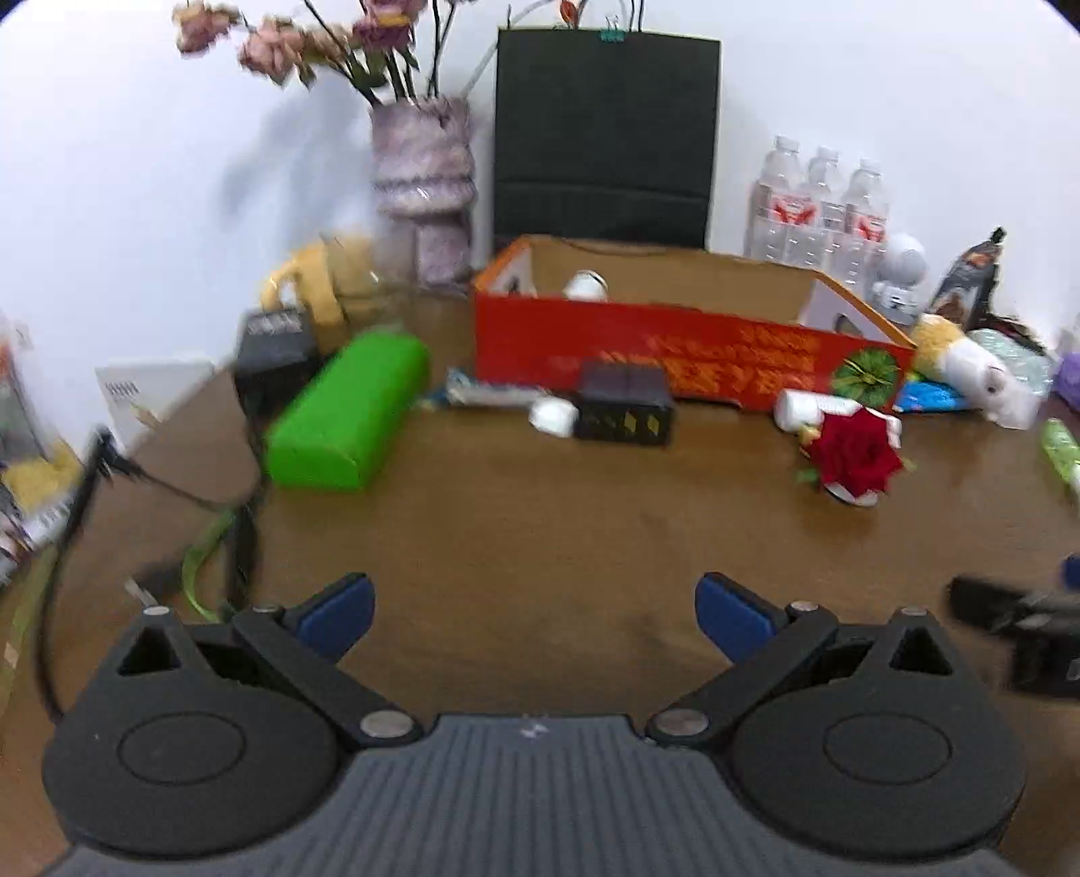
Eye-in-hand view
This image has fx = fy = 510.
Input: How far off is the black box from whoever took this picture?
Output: 29.1 cm
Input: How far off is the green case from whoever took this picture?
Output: 27.5 cm
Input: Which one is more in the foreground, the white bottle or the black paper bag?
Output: The white bottle
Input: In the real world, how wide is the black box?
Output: 6.3 cm
